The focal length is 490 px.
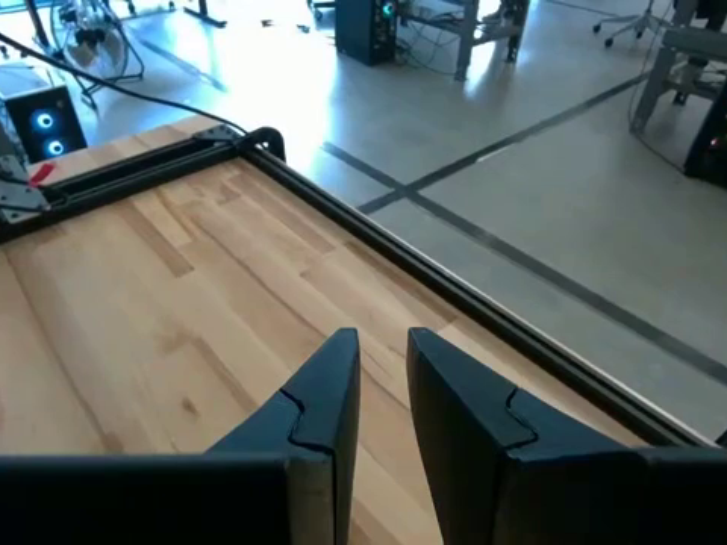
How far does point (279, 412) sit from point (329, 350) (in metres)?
0.026

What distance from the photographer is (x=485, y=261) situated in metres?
1.893

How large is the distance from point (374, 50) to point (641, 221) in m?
2.145

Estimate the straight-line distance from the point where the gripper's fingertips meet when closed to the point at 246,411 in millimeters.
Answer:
357

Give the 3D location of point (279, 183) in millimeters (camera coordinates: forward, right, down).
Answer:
(714, -123, -129)

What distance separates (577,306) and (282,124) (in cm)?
182.8

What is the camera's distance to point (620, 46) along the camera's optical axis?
389.7 cm

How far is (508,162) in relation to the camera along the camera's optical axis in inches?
97.46

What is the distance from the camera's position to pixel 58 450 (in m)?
0.398

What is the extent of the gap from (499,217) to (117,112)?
7.331 ft

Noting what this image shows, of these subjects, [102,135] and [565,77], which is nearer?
[102,135]

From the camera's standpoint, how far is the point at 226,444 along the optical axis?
0.201 ft

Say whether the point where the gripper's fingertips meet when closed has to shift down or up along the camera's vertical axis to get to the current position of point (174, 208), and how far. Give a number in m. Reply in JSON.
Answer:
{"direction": "up", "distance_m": 0.106}

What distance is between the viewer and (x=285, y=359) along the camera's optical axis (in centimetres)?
47.6

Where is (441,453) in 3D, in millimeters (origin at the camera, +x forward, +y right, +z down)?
(82, 13, 30)

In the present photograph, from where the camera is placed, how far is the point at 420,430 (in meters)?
0.095

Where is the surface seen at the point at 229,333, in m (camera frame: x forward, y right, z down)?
(0.499, -0.137, 0.062)

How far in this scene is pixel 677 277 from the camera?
73.14 inches

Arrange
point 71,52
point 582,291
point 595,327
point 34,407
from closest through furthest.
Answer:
1. point 34,407
2. point 595,327
3. point 582,291
4. point 71,52

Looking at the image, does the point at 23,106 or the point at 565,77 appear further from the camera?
the point at 565,77

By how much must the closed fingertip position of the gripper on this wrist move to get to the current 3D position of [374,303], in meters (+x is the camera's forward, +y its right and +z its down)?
(0.427, 0.005, 0.016)

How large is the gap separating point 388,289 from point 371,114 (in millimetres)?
2500

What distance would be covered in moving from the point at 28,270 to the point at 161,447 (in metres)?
0.312

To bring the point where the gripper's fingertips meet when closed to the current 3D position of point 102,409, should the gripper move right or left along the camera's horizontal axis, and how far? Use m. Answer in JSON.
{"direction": "left", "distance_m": 0.238}

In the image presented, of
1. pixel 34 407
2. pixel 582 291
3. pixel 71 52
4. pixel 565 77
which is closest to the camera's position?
pixel 34 407

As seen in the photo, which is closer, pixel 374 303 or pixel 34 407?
pixel 34 407

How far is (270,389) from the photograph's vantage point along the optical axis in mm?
450
